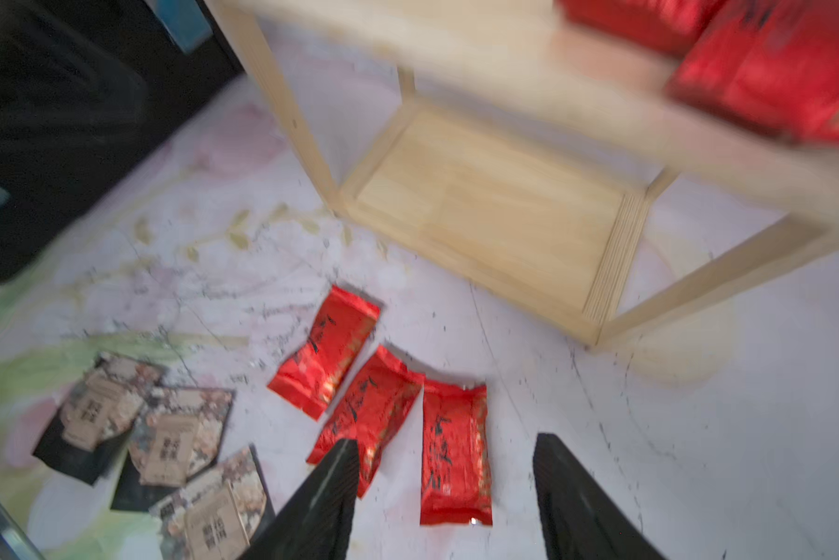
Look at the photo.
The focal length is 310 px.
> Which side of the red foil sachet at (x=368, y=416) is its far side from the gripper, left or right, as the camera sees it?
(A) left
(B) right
(A)
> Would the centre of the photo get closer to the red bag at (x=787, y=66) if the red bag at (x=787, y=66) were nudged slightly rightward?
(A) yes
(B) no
(B)
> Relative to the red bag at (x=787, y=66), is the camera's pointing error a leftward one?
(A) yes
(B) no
(A)
